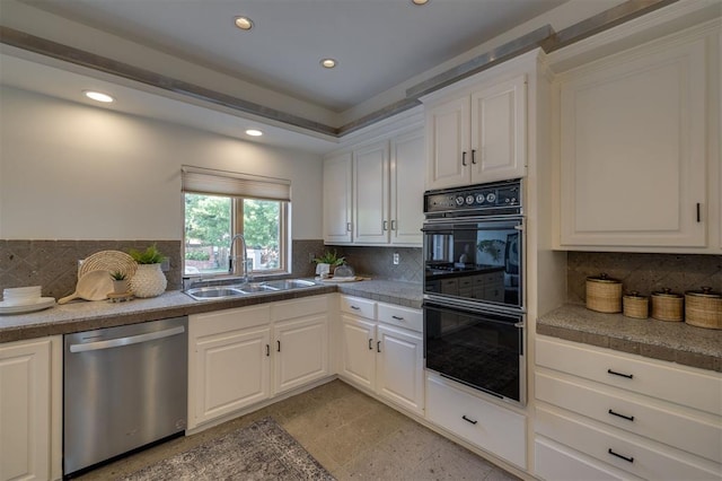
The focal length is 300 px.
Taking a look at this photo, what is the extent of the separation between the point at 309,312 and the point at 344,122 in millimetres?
2106

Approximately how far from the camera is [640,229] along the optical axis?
162 centimetres

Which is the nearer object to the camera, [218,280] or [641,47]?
[641,47]

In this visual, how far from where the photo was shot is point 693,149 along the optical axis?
147 centimetres

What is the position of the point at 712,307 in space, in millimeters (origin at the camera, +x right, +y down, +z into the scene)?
(1729, 330, 1497)

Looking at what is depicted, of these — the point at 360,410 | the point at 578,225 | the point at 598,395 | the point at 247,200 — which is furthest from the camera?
the point at 247,200

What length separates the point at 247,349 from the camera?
7.70 feet

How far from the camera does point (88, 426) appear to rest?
1.75 m

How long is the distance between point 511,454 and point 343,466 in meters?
1.00

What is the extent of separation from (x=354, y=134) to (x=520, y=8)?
158 cm

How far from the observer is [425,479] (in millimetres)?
1765

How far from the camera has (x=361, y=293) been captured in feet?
8.57

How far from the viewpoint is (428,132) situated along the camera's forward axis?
2180 millimetres

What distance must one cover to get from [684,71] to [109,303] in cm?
358

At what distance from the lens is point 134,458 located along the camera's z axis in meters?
1.91

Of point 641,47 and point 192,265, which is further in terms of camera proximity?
point 192,265

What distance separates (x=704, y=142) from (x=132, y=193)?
3.61 m

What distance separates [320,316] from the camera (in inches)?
110

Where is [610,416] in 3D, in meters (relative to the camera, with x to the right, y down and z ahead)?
(1.19, 0.83, 1.45)

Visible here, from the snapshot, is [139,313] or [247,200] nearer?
[139,313]

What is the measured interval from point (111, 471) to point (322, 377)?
1.51 meters

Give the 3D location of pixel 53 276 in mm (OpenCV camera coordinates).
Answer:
(-2147, 248, 2125)

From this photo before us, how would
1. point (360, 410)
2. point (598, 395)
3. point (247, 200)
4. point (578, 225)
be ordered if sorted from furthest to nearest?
point (247, 200) → point (360, 410) → point (578, 225) → point (598, 395)
